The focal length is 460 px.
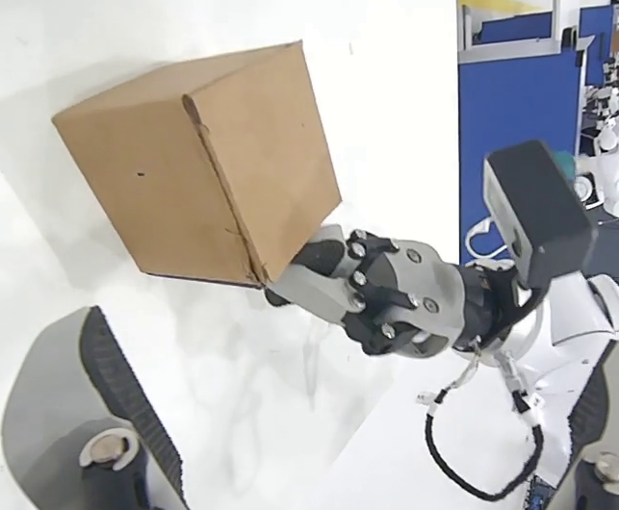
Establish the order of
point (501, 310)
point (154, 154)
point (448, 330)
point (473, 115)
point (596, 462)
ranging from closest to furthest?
1. point (596, 462)
2. point (154, 154)
3. point (448, 330)
4. point (501, 310)
5. point (473, 115)

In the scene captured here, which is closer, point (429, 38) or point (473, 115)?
point (429, 38)

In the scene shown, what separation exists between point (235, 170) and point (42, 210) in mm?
88

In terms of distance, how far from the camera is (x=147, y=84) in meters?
0.221

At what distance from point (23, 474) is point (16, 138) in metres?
0.167

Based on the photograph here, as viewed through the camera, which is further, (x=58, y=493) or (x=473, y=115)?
(x=473, y=115)

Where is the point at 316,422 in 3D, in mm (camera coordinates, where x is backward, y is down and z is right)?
(-407, 153, 5)

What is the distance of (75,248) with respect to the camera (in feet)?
0.737

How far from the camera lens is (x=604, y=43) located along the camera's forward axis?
2.378m

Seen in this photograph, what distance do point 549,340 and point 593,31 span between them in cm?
282.4

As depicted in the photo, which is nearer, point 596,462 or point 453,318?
point 596,462

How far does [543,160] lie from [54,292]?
236mm

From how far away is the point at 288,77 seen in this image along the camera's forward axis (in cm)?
22.1

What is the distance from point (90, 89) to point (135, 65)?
0.030m

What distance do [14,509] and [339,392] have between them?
0.953ft

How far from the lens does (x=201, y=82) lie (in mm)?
188

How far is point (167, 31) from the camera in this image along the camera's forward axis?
263 millimetres

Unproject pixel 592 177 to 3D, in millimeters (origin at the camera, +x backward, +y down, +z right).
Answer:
(-2216, -401, 1411)

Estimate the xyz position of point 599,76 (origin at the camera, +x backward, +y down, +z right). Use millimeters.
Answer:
(-2285, -915, 1459)

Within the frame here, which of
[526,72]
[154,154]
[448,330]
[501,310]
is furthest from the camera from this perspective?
[526,72]

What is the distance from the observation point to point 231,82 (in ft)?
0.624

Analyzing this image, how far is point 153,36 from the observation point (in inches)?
10.08

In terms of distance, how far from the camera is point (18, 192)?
0.204 m
